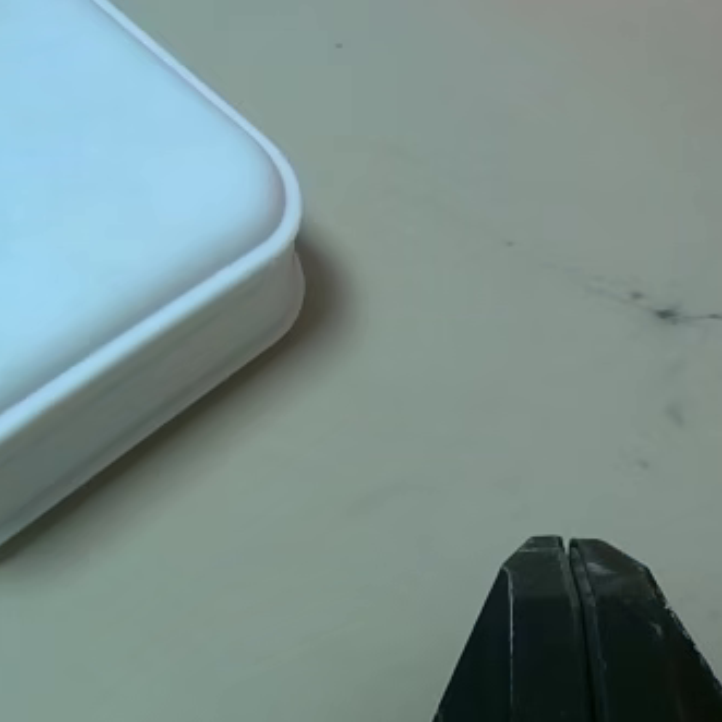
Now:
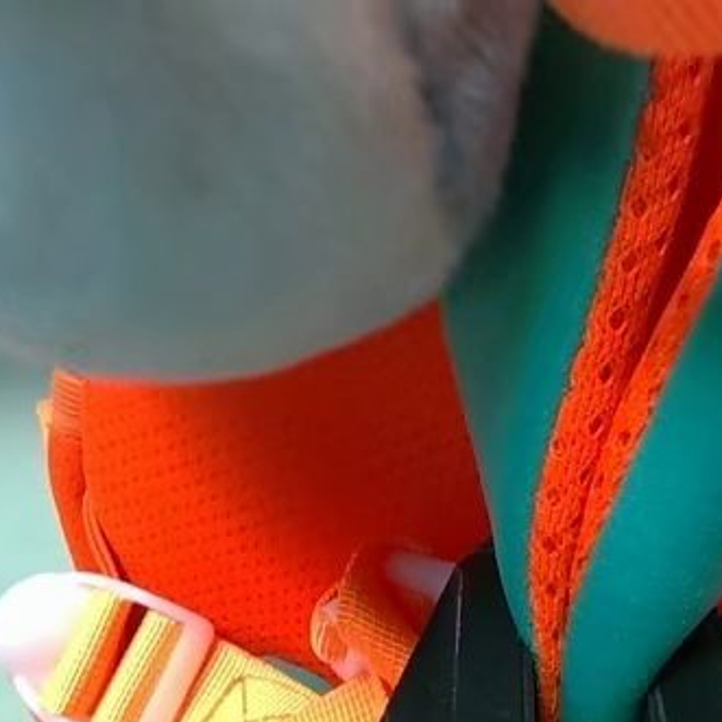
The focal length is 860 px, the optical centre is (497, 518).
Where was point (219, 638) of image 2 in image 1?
out of view
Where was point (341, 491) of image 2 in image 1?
out of view
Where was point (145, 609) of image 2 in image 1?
out of view
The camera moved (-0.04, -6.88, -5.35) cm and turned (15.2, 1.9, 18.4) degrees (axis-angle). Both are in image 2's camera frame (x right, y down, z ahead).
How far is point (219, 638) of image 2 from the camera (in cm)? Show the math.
Match in image 1: out of view, so can't triangulate
Estimated depth ≈ 16.0 cm
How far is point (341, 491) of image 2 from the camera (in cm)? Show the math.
Match in image 1: out of view, so can't triangulate
Estimated depth ≈ 14.1 cm
